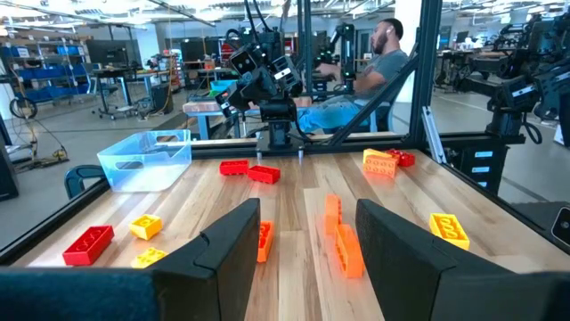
- Were the wrist camera rolled upside down about its lens axis, would the yellow-orange block located at (446, 227) show up to the right or left of the red block located at (82, 254)?
- Left.
- In the camera image, which way does the gripper travel when it goes straight from the yellow-orange block located at (446, 227) over to the orange block located at (347, 244): right or left?
- Left.
- Suppose this photo were printed on window glass so it reads correctly from indoors. Seen from indoors, is the red block located at (82, 254) to the left or right of the orange block located at (347, 244)?
- Left.
